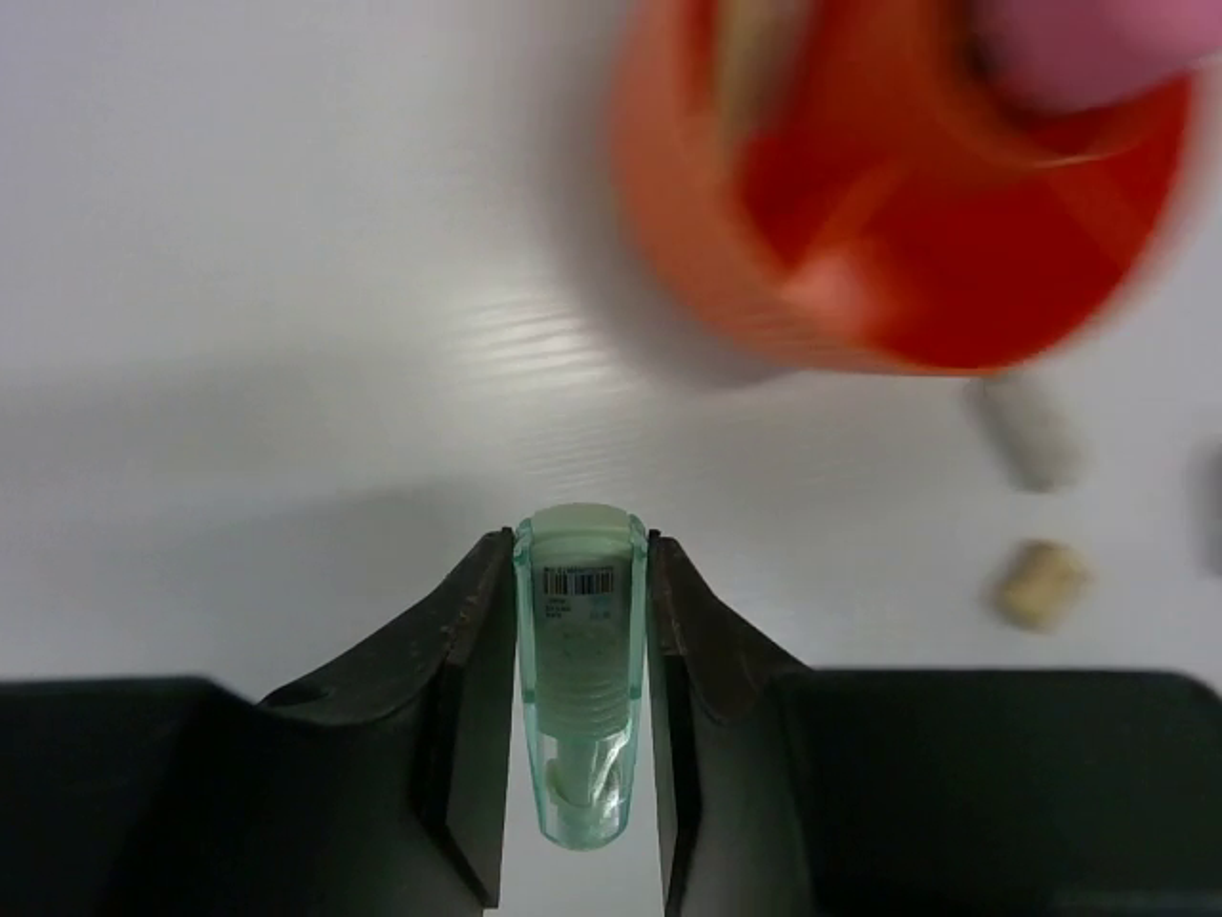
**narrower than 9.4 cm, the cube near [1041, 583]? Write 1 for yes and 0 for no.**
1

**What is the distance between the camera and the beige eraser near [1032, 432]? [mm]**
313

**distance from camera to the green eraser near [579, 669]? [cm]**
14.8

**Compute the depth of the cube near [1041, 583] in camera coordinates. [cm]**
31.1

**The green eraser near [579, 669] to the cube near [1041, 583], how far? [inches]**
9.7

